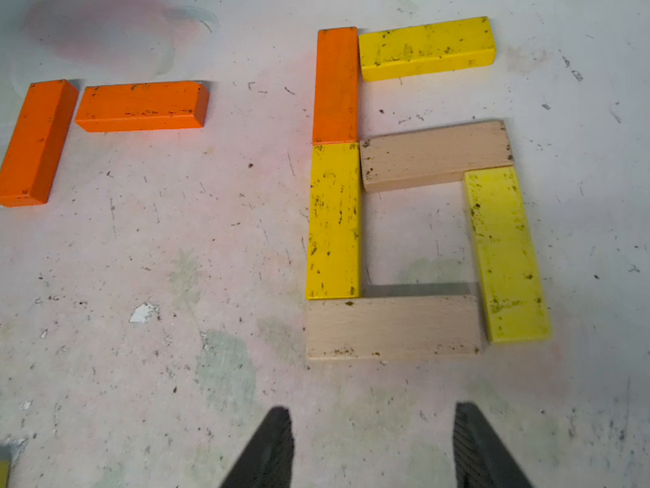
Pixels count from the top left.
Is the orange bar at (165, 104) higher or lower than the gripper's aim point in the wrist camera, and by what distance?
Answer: Up: 1.4 cm
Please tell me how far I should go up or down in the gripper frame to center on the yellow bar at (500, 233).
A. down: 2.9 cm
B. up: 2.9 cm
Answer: A
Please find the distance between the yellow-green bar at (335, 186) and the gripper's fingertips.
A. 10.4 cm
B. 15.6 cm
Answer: B
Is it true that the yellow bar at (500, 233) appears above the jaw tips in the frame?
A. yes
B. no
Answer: A
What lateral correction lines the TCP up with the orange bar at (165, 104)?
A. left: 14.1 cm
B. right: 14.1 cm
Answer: A
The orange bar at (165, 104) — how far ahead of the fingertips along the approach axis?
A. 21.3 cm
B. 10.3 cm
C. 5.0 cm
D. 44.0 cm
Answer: A
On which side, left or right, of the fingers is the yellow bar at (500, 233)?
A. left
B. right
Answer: B
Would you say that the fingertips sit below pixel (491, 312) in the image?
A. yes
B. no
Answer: A
